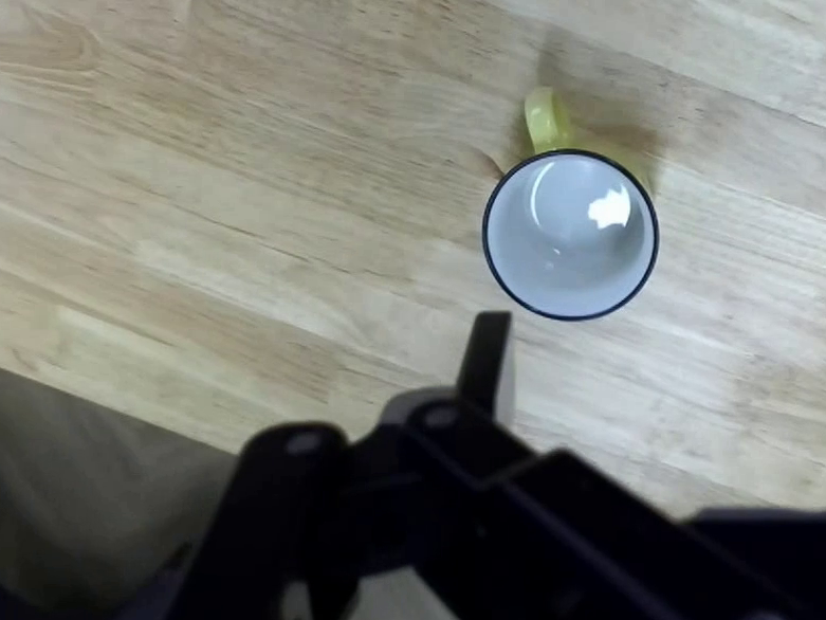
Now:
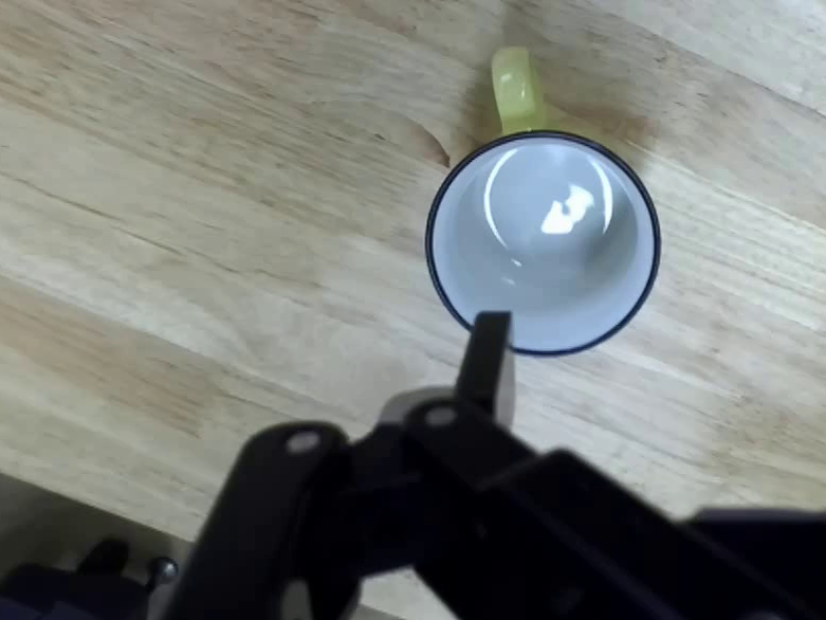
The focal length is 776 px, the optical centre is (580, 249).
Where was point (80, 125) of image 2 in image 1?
[231, 167]
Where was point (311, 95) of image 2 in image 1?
[396, 133]
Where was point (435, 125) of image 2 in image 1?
[491, 149]
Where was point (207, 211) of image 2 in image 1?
[325, 226]
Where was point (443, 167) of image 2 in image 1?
[497, 181]
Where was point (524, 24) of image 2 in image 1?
[554, 66]
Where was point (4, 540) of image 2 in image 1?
[167, 524]
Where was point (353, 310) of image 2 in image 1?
[438, 298]
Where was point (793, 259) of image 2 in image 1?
[788, 238]
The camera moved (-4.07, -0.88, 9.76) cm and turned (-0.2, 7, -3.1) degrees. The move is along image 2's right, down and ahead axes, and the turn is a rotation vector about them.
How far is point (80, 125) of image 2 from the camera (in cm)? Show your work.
Same point in image 1: (231, 167)
Lens distortion: small
With the camera's turn undone = (231, 167) rotated by (0.2, -7, 3.1) degrees = (115, 136)
Shift in x = 115 - 80 = 35 px
Pixels from centre = 115 - 580 = -465 px
Depth = (focal length * move right - pixels from centre * move ahead) / shift = (776 * (-4.07) - (-465) * 9.76) / 35 = (-3158.32 - (-4538.4)) / 35 = 1380.08 / 35 = 39.4 cm
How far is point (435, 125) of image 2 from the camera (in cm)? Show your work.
Same point in image 1: (491, 149)
Lens distortion: small
With the camera's turn undone = (491, 149) rotated by (0.2, -7, 3.1) degrees = (399, 137)
Shift in x = 399 - 435 = -36 px
Pixels from centre = 399 - 580 = -181 px
Depth = (focal length * move right - pixels from centre * move ahead) / shift = (776 * (-4.07) - (-181) * 9.76) / (-36) = (-3158.32 - (-1766.56)) / (-36) = -1391.76 / (-36) = 38.7 cm
